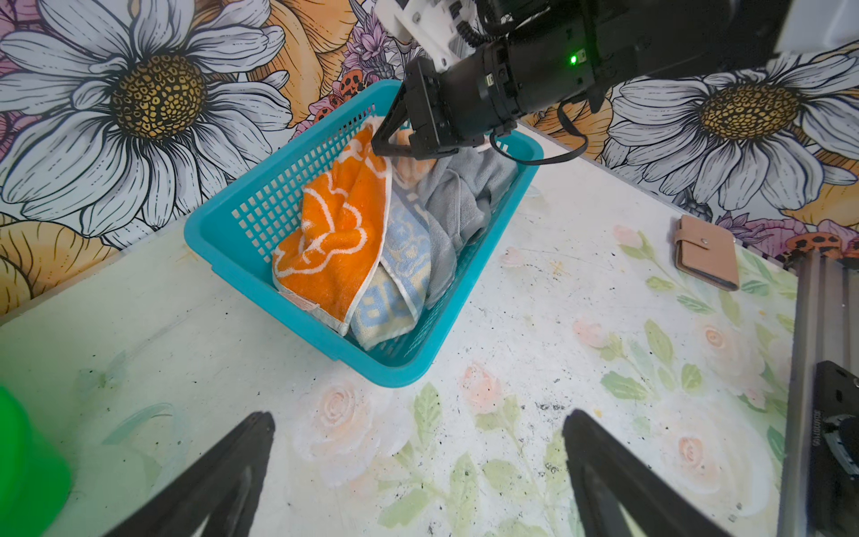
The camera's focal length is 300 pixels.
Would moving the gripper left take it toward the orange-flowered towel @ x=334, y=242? yes
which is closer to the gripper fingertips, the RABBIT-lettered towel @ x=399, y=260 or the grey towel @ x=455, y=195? the RABBIT-lettered towel
